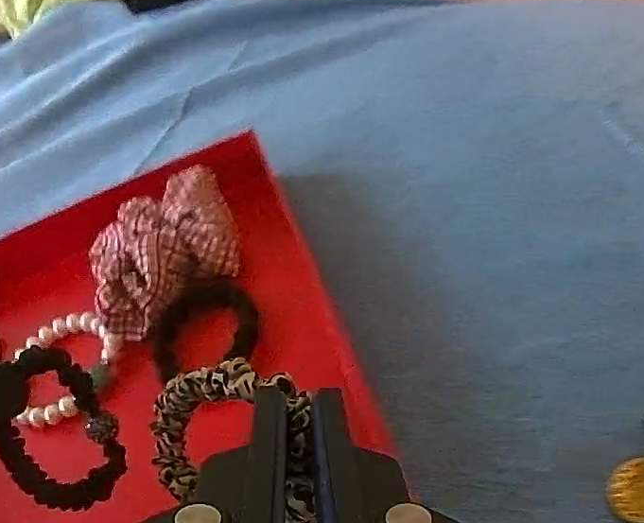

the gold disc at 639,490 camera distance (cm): 17
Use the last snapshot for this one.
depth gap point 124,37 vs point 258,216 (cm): 19
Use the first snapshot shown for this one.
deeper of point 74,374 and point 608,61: point 608,61
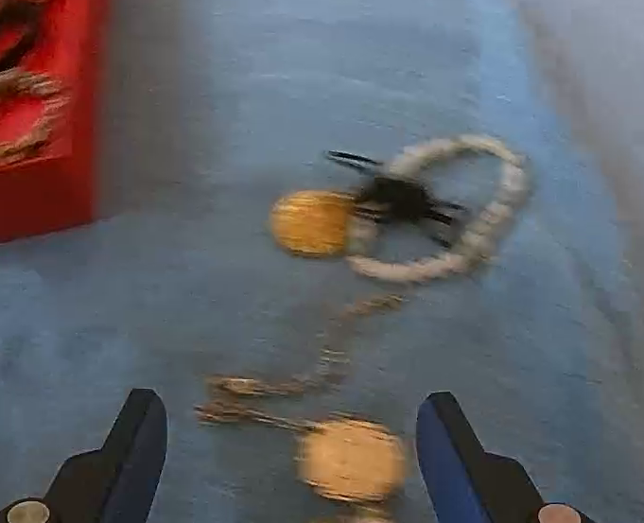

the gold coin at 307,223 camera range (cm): 19
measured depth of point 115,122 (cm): 22
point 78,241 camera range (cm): 19
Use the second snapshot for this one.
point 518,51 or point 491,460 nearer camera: point 491,460
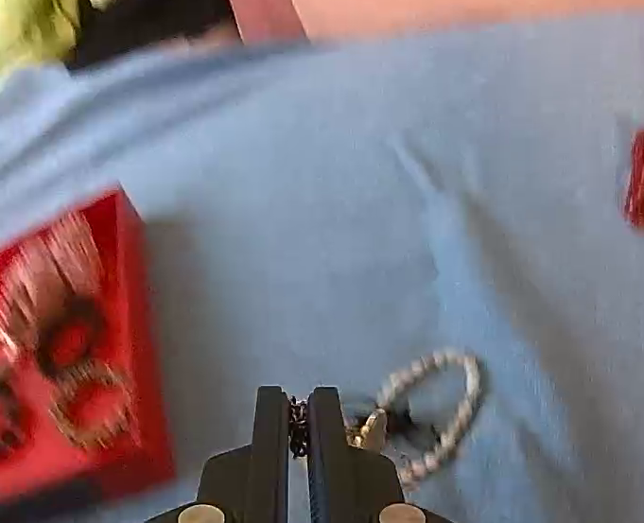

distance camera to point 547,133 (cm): 35
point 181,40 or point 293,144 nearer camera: point 293,144
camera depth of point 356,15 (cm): 55
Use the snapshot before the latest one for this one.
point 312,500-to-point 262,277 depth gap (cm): 4
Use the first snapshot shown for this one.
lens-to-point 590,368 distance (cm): 21
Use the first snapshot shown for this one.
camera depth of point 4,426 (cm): 16
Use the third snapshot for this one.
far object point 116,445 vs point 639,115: point 639,115
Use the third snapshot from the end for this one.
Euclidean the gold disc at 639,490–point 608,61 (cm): 29
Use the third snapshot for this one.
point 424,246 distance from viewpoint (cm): 32
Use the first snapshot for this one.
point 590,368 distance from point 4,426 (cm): 22
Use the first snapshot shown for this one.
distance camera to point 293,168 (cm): 35
